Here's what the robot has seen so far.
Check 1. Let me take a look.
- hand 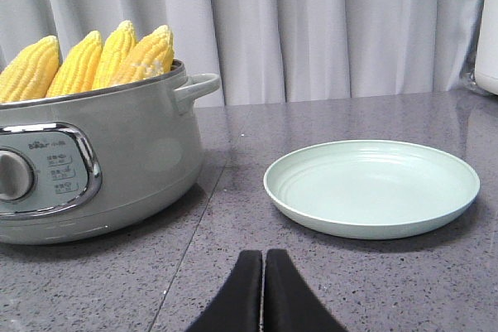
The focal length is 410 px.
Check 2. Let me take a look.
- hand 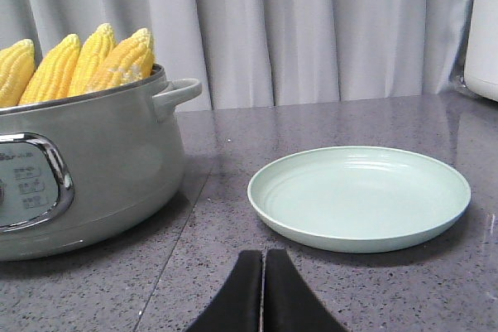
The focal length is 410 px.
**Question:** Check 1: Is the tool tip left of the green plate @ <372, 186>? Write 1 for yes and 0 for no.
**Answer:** 1

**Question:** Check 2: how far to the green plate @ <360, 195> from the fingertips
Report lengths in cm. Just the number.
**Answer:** 30.0

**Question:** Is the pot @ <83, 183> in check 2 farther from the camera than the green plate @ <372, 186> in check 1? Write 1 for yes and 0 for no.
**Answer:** 0

